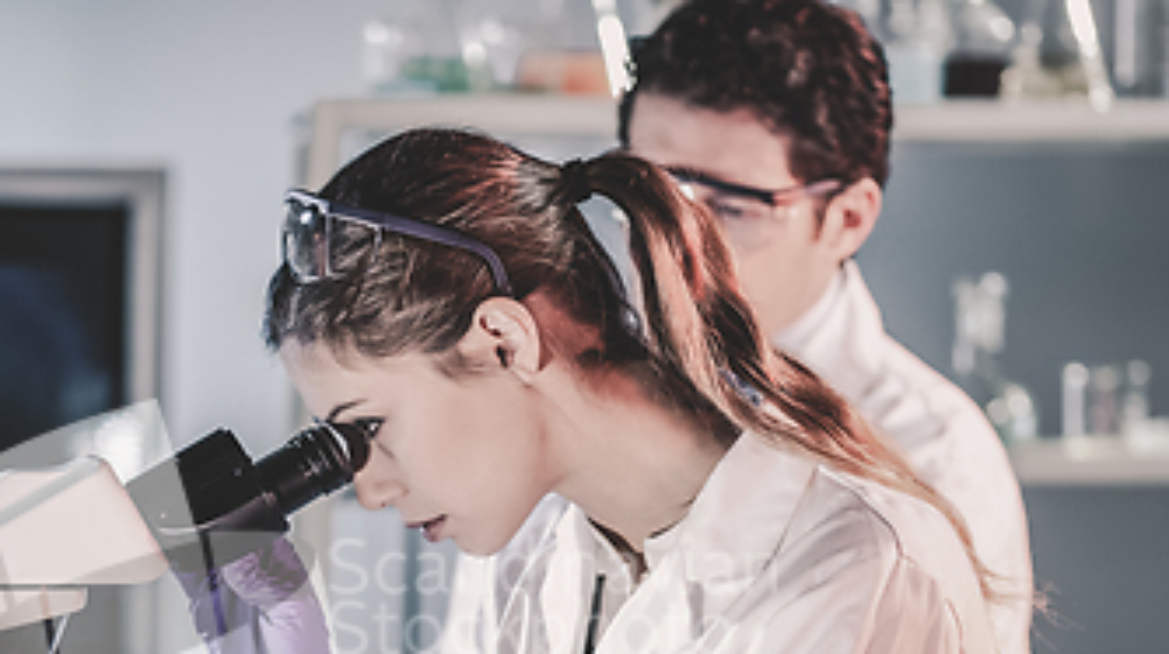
1. Tell me which of the glass bottle @ column 988, row 358 and the black-framed eyeglasses @ column 358, row 239 is more distant from the lens.
The glass bottle
2. Please estimate how far the glass bottle @ column 988, row 358 lies from the black-framed eyeglasses @ column 358, row 239. Round it. Spell it out.
Three feet
